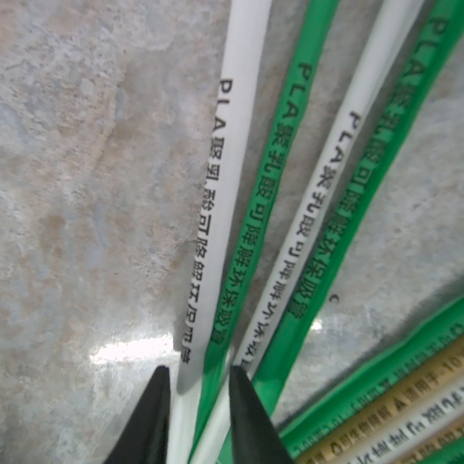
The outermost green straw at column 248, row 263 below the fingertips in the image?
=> No.
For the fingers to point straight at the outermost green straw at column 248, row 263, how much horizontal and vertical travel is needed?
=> Approximately 0.013 m to the right and 0.038 m up.
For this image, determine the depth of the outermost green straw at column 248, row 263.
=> It's roughly 0.090 m from the lens.
